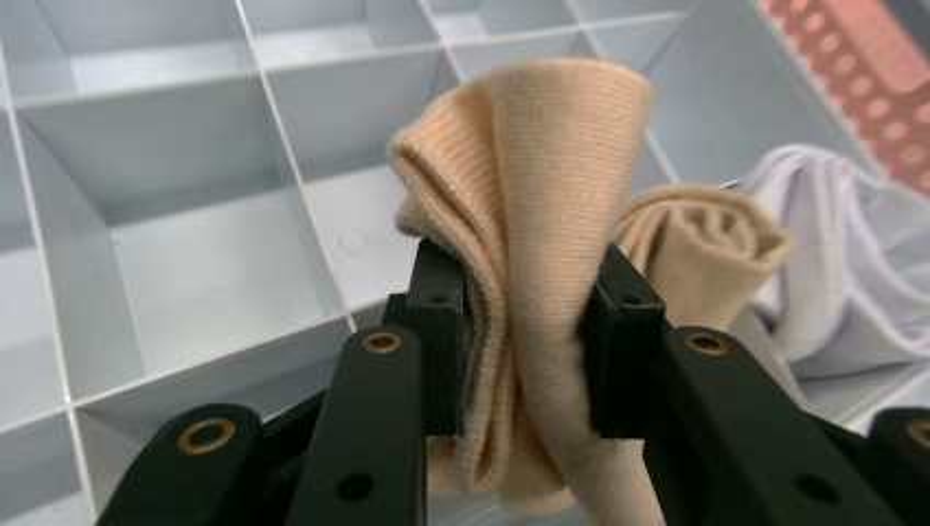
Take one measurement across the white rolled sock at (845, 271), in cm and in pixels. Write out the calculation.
Real span ≈ 7.1 cm
Edge pixels: (823, 149), (864, 369)
Apparent span = √((864 − 823)² + (369 − 149)²) = 224 px
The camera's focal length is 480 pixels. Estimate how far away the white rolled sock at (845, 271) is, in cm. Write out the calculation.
Depth = focal length × real span / apparent span = 480 × 7.1 / 224 = 15.2 cm
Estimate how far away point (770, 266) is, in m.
0.120
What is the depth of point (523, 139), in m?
0.078
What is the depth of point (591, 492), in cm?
9.1
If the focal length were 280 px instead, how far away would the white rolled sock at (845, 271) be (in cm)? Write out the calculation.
Depth = focal length × real span / apparent span = 280 × 7.1 / 224 = 8.9 cm
